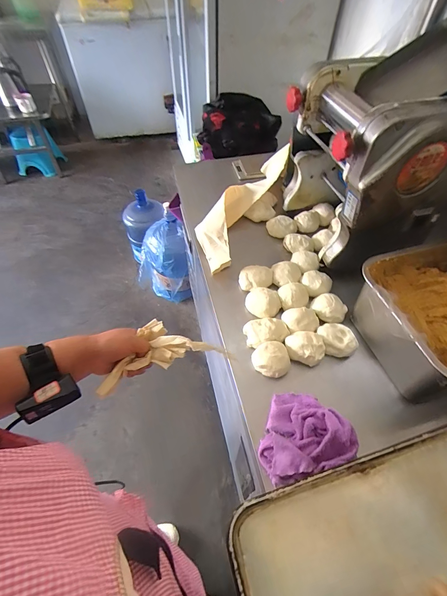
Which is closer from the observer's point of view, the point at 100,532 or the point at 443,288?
the point at 100,532

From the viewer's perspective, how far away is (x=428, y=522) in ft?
1.260

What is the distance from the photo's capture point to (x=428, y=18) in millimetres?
644

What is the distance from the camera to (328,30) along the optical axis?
1397 millimetres

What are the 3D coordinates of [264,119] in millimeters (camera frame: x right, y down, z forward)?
(190, -818, 1386)

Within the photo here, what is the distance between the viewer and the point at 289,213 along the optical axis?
891 mm

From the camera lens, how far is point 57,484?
0.245 meters

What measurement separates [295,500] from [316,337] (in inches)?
11.40

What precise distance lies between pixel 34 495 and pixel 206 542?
1121 millimetres

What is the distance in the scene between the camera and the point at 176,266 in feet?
4.904

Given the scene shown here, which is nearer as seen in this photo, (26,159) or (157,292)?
(157,292)

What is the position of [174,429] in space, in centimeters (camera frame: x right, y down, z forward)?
(-21.3, 57.3, 131.6)

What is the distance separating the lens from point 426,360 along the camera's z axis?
19.15 inches

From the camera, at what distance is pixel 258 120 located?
1.350 metres

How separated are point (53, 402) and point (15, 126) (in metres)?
2.442

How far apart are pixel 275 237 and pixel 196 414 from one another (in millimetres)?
882

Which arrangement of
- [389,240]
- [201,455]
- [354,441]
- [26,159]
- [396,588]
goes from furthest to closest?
[26,159]
[201,455]
[389,240]
[354,441]
[396,588]

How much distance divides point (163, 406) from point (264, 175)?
104.8 cm

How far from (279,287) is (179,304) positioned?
1.045 metres

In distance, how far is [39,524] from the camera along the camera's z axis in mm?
212

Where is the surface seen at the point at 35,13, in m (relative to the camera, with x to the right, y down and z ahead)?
(-1.094, -1.655, 1.759)

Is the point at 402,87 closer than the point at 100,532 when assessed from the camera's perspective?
No

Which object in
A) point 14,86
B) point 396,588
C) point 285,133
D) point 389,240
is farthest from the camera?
point 14,86
